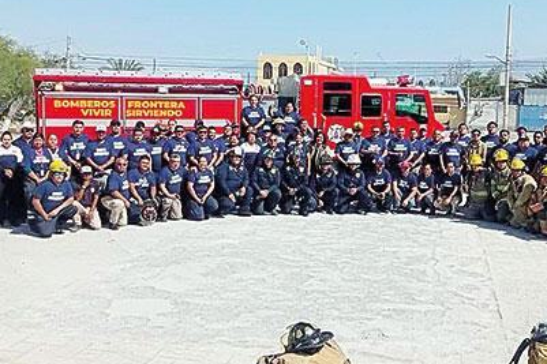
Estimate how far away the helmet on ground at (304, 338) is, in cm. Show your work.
Edge pixels: (283, 335), (333, 339)
Real span ≈ 36.9 cm
Apparent span = √((333 - 283)² + (339 - 335)²) = 50 px
Focal length ≈ 730 px
Distance = focal length × real span / apparent span = 730 × 36.9 / 50 = 538.7 cm
